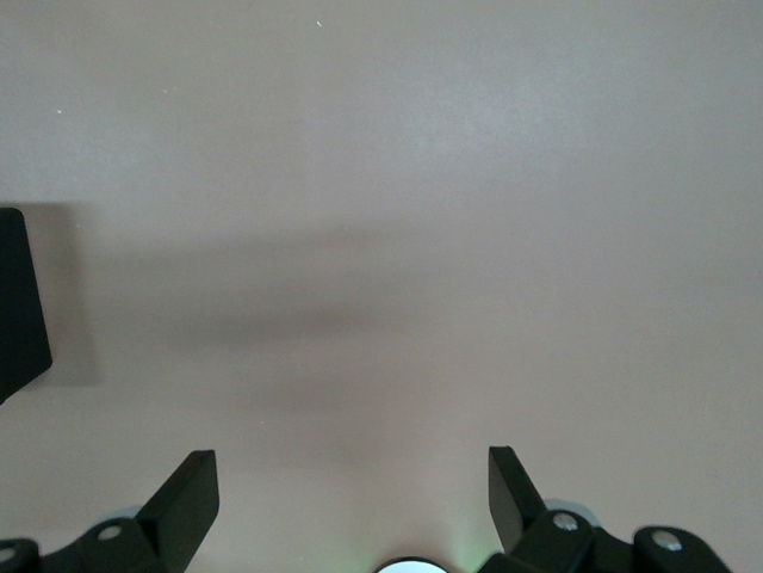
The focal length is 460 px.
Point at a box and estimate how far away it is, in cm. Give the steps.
Pixel: (18, 300)
Edge pixels: (26, 223), (26, 384)
Size in pixels = 384 - 223 = 161 px
True size ~ 21.0 cm
Distance = focal length * true size / size in pixels = 460 * 21.0 / 161 = 60.0 cm
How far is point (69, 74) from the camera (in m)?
0.55
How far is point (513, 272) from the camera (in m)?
0.58
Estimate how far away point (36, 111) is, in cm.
56.6
